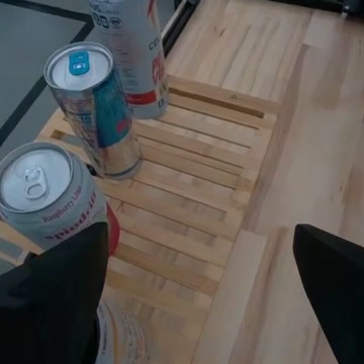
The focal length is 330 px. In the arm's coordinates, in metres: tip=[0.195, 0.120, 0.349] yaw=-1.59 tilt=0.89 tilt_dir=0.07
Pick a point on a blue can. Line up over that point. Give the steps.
Blue can: at (98, 105)
Going straight down, the gripper lands at: (218, 344)
Gap right in the image ≈ -0.078 m
Gap up in the image ≈ 0.135 m
Image right, in the arm's axes = (cos(yaw), sin(yaw)) = (cos(-1.59), sin(-1.59)) = (-0.019, -1.000)
Image up, in the arm's axes = (-sin(yaw), cos(yaw)) = (1.000, -0.019)
Move = gap right * image right + gap up * image up = -0.078 * (-0.019, -1.000) + 0.135 * (1.000, -0.019) = (0.136, 0.075) m
Target = tip + move = (0.195, 0.120) + (0.136, 0.075) = (0.331, 0.195) m
Distance to move = sqrt(0.136^2 + 0.075^2) = 0.155 m
Lined up before the move (within 0.02 m)? 0.155 >= 0.02, so no
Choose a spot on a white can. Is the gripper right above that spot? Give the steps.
White can: at (132, 45)
Going straight down, the gripper lands at: (218, 344)
Gap right in the image ≈ -0.059 m
Gap up in the image ≈ 0.205 m
Image right, in the arm's axes = (cos(yaw), sin(yaw)) = (cos(-1.59), sin(-1.59)) = (-0.019, -1.000)
Image up, in the arm's axes = (-sin(yaw), cos(yaw)) = (1.000, -0.019)
Move = gap right * image right + gap up * image up = -0.059 * (-0.019, -1.000) + 0.205 * (1.000, -0.019) = (0.206, 0.055) m
Target = tip + move = (0.195, 0.120) + (0.206, 0.055) = (0.401, 0.175) m
Distance to move = sqrt(0.206^2 + 0.055^2) = 0.213 m
Lined up (within 0.02 m)? 0.213 >= 0.02, so no
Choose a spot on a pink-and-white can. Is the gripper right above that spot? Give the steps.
Pink-and-white can: at (51, 203)
Going straight down, the gripper lands at: (218, 344)
Gap right in the image ≈ -0.097 m
Gap up in the image ≈ 0.053 m
Image right, in the arm's axes = (cos(yaw), sin(yaw)) = (cos(-1.59), sin(-1.59)) = (-0.019, -1.000)
Image up, in the arm's axes = (-sin(yaw), cos(yaw)) = (1.000, -0.019)
Move = gap right * image right + gap up * image up = -0.097 * (-0.019, -1.000) + 0.053 * (1.000, -0.019) = (0.055, 0.096) m
Target = tip + move = (0.195, 0.120) + (0.055, 0.096) = (0.250, 0.216) m
Distance to move = sqrt(0.055^2 + 0.096^2) = 0.111 m
Lined up (within 0.02 m)? 0.111 >= 0.02, so no
